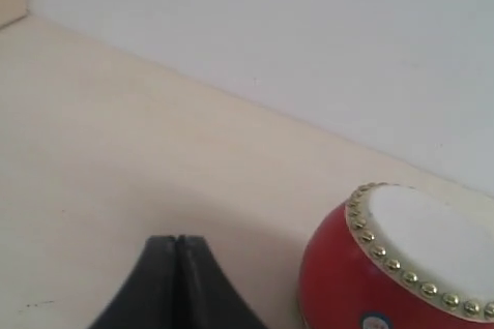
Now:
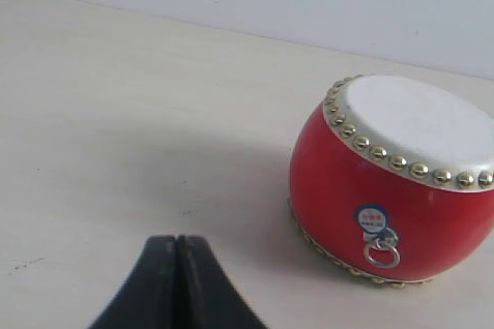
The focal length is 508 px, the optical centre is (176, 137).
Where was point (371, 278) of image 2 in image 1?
out of view
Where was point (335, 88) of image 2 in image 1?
[359, 191]
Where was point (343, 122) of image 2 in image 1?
[363, 227]
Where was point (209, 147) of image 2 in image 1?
[226, 219]
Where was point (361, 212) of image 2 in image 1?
[367, 319]
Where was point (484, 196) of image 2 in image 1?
[487, 327]
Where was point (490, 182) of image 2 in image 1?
out of view
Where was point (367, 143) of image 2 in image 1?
[383, 253]
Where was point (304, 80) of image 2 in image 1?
[326, 169]
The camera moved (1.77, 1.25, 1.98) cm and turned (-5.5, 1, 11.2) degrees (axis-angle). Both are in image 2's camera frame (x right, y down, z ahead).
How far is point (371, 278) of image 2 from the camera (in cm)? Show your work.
Match in image 1: out of view, so can't triangulate
Depth by eye ~ 35.5 cm
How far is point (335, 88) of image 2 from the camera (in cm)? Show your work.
Match in image 1: (359, 191)
Lens distortion: small
Corrected for the turn = (359, 191) rotated by (5.5, -1, -11.2) degrees = (351, 107)
Parallax in y = 107 - 88 = 19 px
Pixels from centre = 107 - 137 = -30 px
Depth = (focal length * move down - pixels from centre * move ahead) / parallax = (508 * 1.25 - (-30) * 1.98) / 19 = (635 - (-59.4)) / 19 = 694.4 / 19 = 36.5 cm
